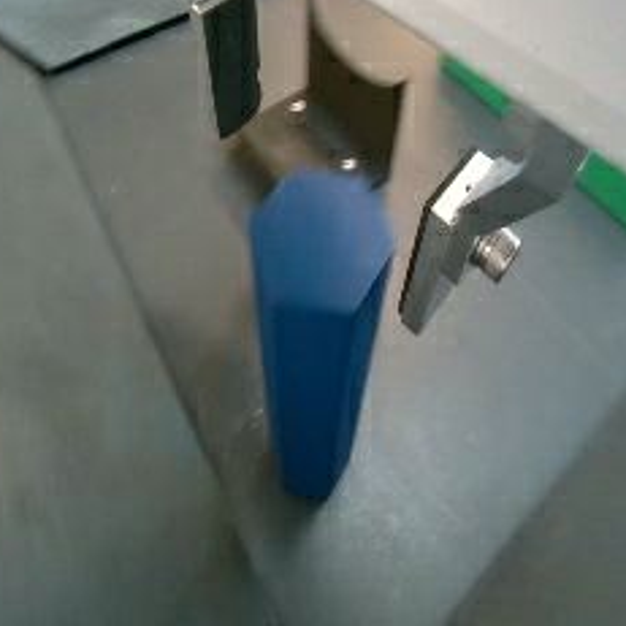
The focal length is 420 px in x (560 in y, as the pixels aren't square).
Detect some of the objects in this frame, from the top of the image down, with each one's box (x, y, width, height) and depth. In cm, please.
- brown metal bracket: [241, 0, 165, 187], 38.6 cm
- blue hexagonal block: [249, 171, 147, 328], 14.1 cm

